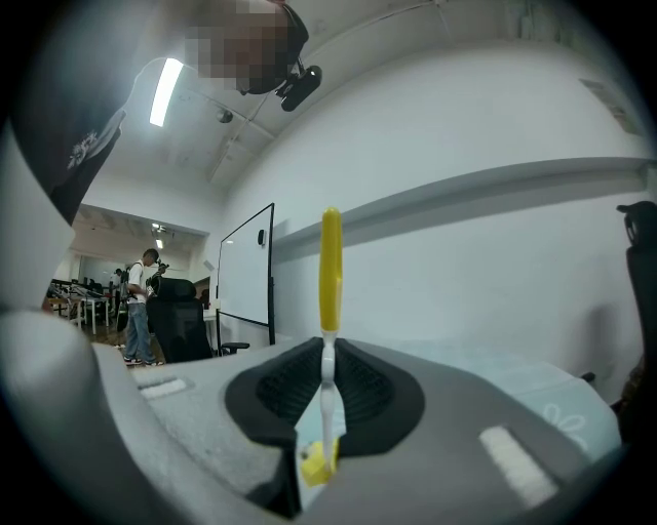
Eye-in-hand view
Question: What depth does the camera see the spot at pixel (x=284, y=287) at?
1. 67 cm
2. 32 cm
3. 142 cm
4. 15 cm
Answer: 3

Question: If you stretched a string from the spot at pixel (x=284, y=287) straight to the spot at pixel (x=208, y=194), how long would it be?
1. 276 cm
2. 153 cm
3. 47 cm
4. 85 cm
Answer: 1

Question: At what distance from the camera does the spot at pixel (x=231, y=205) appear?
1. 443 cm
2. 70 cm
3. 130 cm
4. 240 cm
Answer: 4

